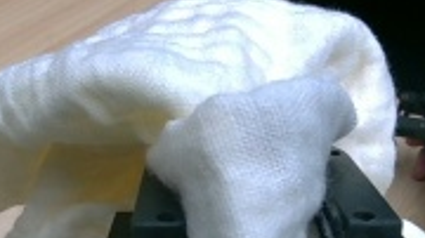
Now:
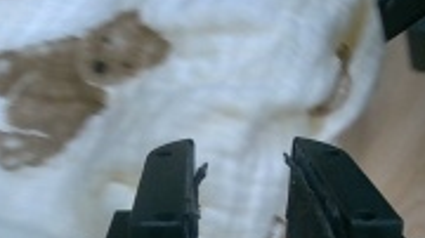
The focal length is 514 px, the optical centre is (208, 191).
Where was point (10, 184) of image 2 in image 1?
out of view
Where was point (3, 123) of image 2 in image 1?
out of view
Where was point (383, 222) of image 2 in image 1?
on the gripper
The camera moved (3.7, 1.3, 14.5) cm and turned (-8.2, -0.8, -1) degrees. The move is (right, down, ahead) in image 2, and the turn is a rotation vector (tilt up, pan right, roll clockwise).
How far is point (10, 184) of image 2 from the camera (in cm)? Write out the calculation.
Same point in image 1: out of view, so can't triangulate
Estimated depth ≈ 18.6 cm
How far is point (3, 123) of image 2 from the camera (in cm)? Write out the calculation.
Same point in image 1: out of view, so can't triangulate
Estimated depth ≈ 19.8 cm
